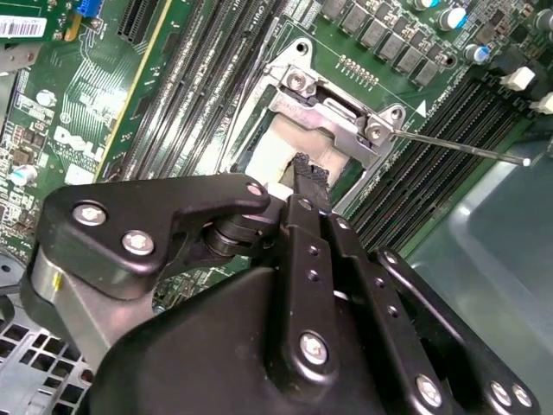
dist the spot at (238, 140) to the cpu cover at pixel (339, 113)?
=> The distance separating the spot at (238, 140) and the cpu cover at pixel (339, 113) is roughly 5.1 cm.
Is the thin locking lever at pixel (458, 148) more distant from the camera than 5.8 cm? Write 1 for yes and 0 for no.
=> 1
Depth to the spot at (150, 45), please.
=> From where the picture was taken, the spot at (150, 45) is about 12.4 cm away.
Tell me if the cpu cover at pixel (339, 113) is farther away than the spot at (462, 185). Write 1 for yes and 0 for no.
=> 0
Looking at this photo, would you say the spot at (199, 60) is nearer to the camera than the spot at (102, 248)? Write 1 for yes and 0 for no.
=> 0
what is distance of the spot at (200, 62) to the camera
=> The range from the camera to the spot at (200, 62) is 15.5 cm.
